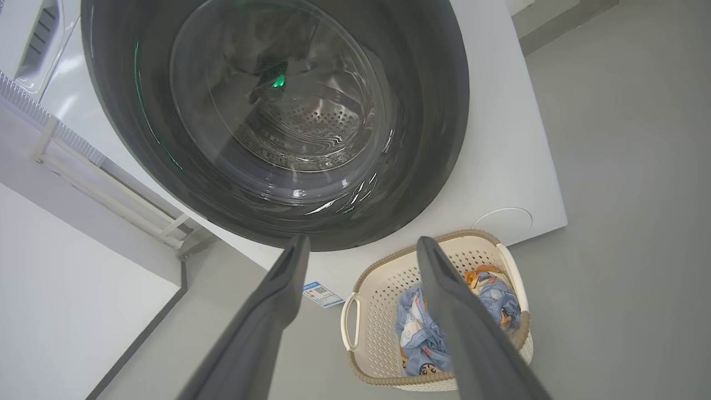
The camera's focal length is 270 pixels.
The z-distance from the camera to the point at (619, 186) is 51.3 centimeters.
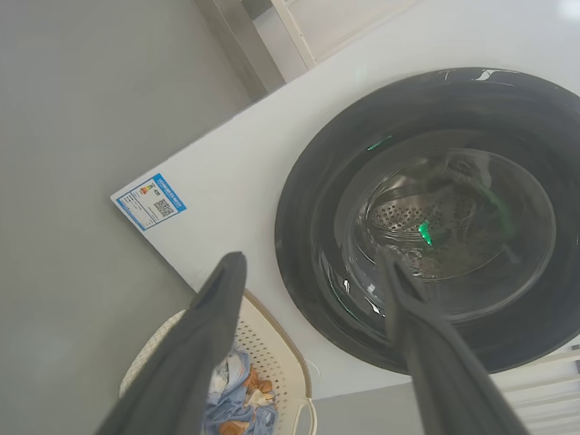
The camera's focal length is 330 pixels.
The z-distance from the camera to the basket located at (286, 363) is 65.0 centimeters.
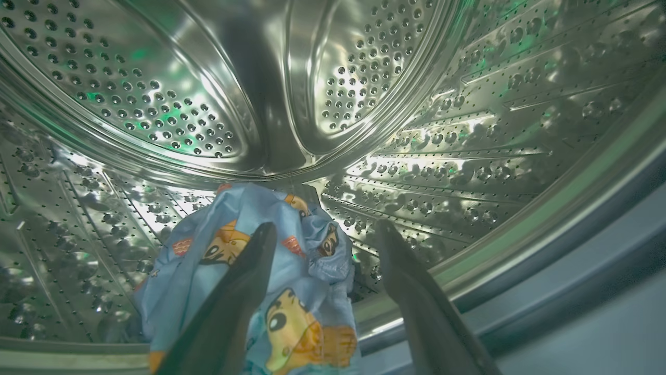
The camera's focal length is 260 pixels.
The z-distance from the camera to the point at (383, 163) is 32.8 centimeters.
